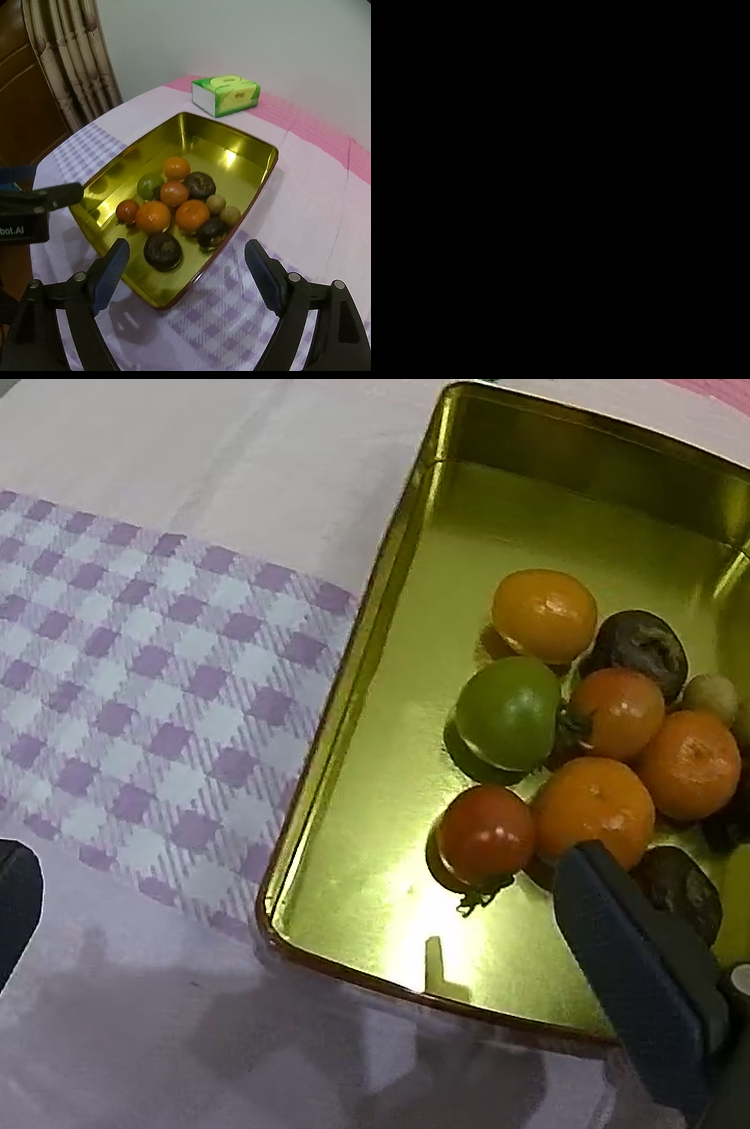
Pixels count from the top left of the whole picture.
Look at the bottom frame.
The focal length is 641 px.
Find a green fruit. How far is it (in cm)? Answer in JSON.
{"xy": [507, 713], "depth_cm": 19.4}
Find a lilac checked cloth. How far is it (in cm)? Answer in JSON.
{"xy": [52, 624], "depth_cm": 25.3}
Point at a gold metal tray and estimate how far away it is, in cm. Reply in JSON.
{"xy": [384, 583], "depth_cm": 20.4}
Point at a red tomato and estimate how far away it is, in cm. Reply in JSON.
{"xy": [487, 835], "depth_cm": 17.7}
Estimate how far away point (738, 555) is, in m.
0.255
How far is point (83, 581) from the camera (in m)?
0.263
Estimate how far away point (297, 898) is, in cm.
19.4
